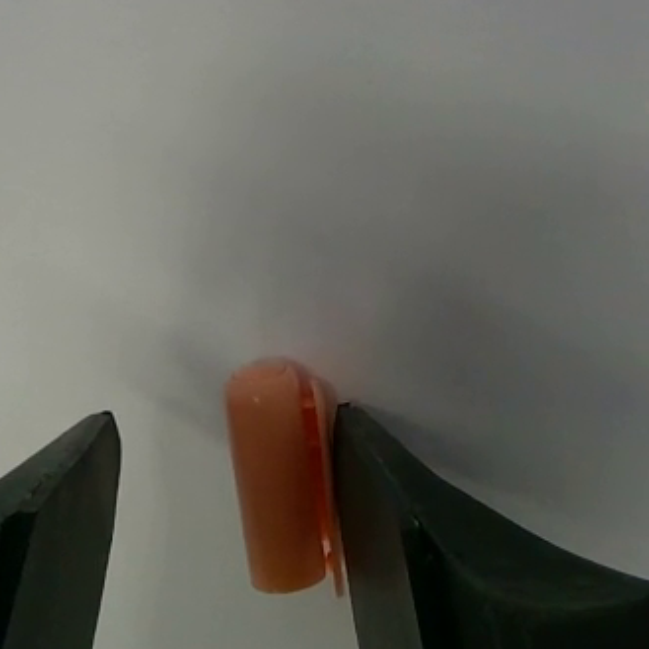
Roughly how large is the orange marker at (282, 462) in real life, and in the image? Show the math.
True span: about 4.3 cm
Edge pixels: (276, 359), (290, 591)
Apparent span = sqrt((290 - 276)^2 + (591 - 359)^2) = 232 px
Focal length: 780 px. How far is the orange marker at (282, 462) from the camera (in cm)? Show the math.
Depth = focal length * true span / apparent span = 780 * 4.3 / 232 = 14.5 cm
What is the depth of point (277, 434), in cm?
13.9
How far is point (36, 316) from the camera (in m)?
0.19
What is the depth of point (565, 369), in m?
0.12
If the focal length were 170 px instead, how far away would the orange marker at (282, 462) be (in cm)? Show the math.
Depth = focal length * true span / apparent span = 170 * 4.3 / 232 = 3.2 cm
